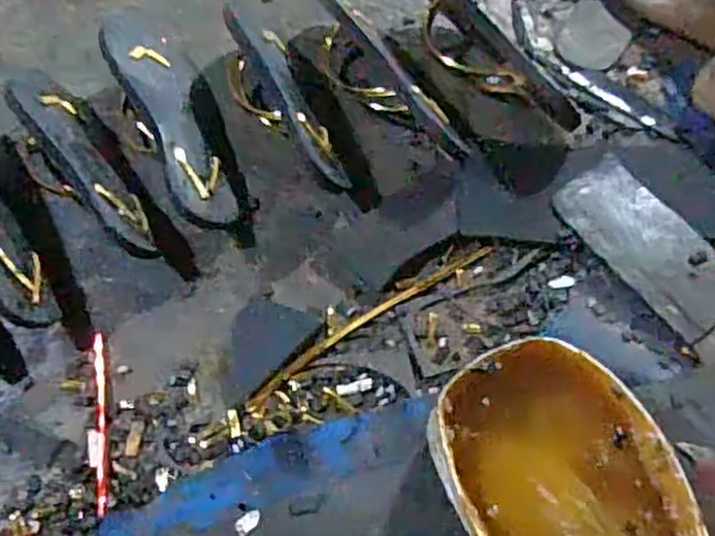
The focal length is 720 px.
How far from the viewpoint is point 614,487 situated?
468mm

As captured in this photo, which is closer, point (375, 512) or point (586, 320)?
point (375, 512)

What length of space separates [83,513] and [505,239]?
426 mm

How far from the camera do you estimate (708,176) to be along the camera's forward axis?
2.151 feet

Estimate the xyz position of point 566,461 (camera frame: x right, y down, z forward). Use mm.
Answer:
(142, 132, 480)

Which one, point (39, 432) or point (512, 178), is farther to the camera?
point (512, 178)

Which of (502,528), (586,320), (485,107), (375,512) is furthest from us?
(485,107)

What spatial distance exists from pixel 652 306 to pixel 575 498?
8.45 inches

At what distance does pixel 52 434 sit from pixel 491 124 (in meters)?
0.486

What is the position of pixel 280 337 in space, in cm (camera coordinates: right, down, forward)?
(-6.7, 6.2, 62.0)

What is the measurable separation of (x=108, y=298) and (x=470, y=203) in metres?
0.335

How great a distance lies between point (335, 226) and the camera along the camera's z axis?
66.2 centimetres

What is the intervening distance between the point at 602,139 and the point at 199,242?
0.390 m

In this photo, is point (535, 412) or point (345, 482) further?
point (345, 482)

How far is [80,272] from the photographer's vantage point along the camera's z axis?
64.0cm

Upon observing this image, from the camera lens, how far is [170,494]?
0.559 metres

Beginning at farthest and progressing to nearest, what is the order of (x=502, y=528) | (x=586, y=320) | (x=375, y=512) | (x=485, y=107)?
(x=485, y=107) > (x=586, y=320) > (x=375, y=512) > (x=502, y=528)

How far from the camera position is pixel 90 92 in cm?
74.1

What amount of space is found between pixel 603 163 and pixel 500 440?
315 millimetres

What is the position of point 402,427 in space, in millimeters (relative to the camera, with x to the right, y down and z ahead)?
(37, 131, 575)

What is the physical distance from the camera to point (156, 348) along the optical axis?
618 mm

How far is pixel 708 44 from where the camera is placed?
72.2cm

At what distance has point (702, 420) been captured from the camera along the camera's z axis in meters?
0.564
